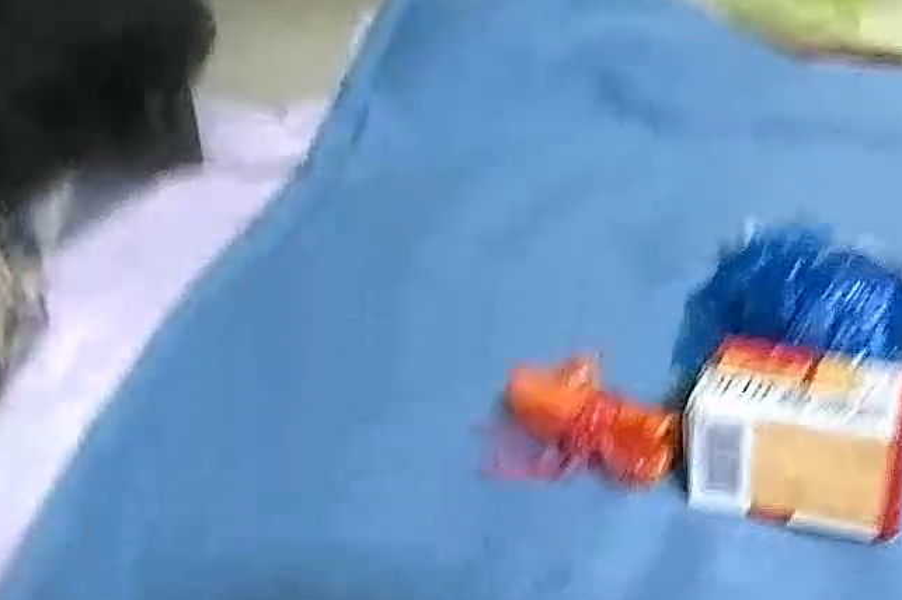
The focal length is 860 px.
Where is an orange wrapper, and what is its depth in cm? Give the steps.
Pixel: (581, 429)
Opposite edges: (510, 375), (670, 474)
Size in pixels = sqrt((670 - 510)**2 + (474 - 375)**2) = 188 px
Actual size ~ 7.9 cm
Depth = focal length * actual size / size in pixels = 860 * 7.9 / 188 = 36.1 cm
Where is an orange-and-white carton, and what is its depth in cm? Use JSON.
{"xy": [805, 443], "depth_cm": 28.3}
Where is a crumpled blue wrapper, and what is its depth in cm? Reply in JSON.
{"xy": [805, 296], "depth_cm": 33.0}
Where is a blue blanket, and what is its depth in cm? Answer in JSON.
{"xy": [427, 331], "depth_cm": 41.9}
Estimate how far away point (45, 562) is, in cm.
33.3
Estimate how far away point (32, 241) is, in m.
0.543
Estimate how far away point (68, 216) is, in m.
0.576
